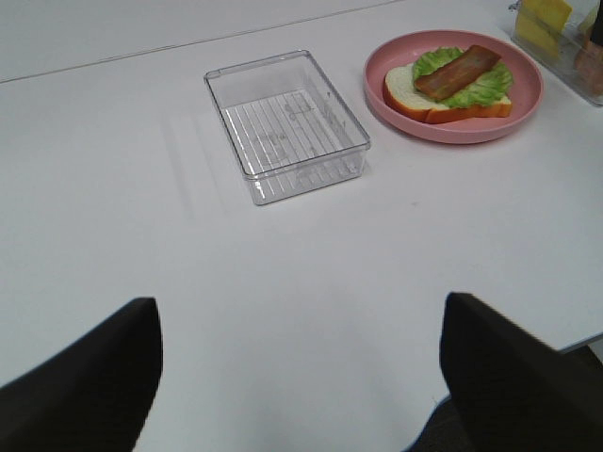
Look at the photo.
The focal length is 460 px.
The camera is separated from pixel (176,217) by 469 mm.
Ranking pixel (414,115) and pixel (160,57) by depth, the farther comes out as pixel (160,57).
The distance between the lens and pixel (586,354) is 378 mm.
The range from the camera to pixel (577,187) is 481 mm.
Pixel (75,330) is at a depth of 391 mm.
